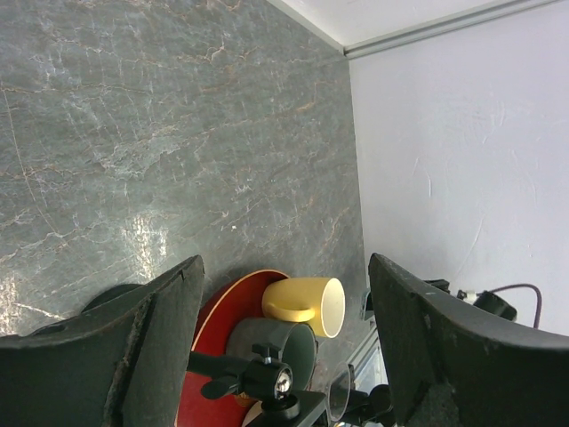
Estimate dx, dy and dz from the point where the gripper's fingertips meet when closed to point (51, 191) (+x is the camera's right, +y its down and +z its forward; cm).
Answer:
(-19.0, -3.7, 12.8)

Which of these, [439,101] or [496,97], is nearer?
[496,97]

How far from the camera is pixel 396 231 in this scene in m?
0.899

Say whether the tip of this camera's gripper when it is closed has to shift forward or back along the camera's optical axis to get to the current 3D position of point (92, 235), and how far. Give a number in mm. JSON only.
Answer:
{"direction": "forward", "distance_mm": 155}

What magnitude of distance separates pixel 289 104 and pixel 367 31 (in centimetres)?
35.6

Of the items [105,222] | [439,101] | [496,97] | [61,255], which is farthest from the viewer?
[439,101]

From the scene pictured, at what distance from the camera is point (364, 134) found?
2.967 feet

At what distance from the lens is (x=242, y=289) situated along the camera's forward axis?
1.508 ft

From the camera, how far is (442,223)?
842 millimetres

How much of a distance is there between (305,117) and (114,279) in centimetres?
45.5

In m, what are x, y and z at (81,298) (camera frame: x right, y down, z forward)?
(-0.178, 0.071, 0.295)

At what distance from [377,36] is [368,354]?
0.793 meters

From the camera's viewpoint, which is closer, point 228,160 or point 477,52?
point 228,160

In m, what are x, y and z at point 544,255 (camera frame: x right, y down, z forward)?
(0.552, 0.089, 0.746)

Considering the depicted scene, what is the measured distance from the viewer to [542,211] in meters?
0.737

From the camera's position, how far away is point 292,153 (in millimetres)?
607

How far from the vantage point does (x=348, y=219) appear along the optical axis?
82.0 cm

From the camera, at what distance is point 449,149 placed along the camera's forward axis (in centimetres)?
81.4

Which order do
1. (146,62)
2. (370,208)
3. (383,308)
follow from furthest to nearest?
(370,208) → (146,62) → (383,308)

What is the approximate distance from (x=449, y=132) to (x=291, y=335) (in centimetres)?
62.5

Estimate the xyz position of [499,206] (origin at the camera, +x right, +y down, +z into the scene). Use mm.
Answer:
(471, -18, 777)

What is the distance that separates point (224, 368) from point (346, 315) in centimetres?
58.1

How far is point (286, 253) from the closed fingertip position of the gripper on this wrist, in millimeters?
434

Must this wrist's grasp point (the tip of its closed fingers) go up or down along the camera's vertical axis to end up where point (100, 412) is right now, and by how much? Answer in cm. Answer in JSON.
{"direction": "down", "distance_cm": 2.2}

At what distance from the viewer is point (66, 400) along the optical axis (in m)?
0.060

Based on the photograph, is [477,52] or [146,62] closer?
[146,62]

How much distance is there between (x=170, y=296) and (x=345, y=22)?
2.581 ft
